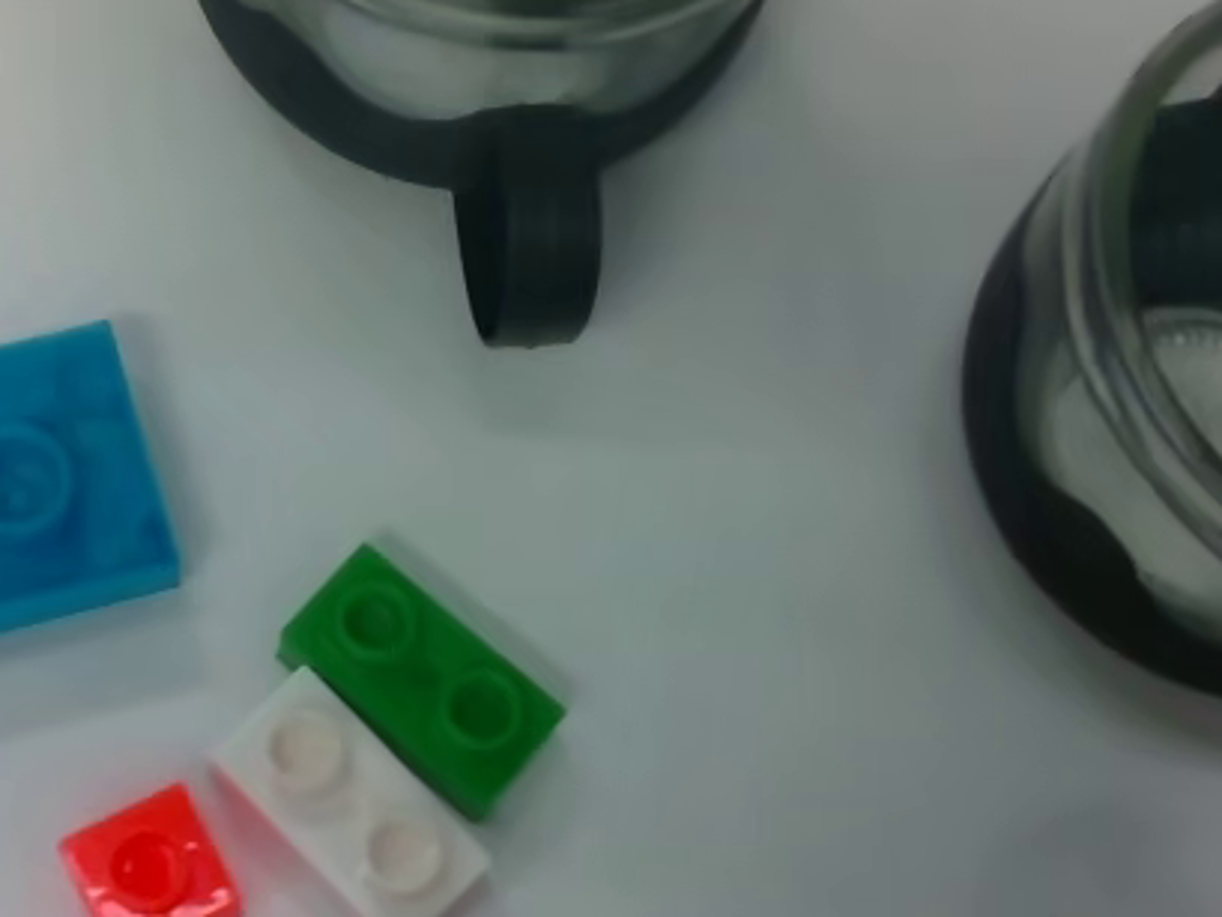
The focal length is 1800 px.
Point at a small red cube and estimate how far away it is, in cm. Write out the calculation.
Position in the image: (156, 888)
Opposite edges: (91, 908), (214, 847)
Span in the image = sqrt((214 - 91)**2 + (908 - 847)**2) = 137 px
Real span ~ 1.5 cm
Distance from the camera = focal length * real span / span in the image = 1800 * 1.5 / 137 = 19.7 cm
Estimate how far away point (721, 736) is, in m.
0.22
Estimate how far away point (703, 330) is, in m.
0.23
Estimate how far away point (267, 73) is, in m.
0.22
